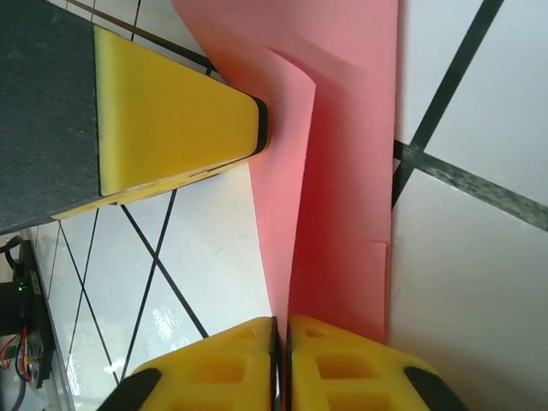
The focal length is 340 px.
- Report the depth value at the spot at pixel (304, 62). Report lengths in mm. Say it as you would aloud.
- one hundred one millimetres
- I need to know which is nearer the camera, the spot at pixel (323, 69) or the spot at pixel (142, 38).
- the spot at pixel (323, 69)
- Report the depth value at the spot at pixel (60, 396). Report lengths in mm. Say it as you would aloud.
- three hundred twenty-four millimetres
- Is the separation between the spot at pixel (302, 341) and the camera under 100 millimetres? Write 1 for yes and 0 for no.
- 1
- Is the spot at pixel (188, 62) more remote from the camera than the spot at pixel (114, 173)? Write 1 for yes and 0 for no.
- 1
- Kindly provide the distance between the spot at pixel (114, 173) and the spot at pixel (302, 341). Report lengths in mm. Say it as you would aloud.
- fifty-five millimetres
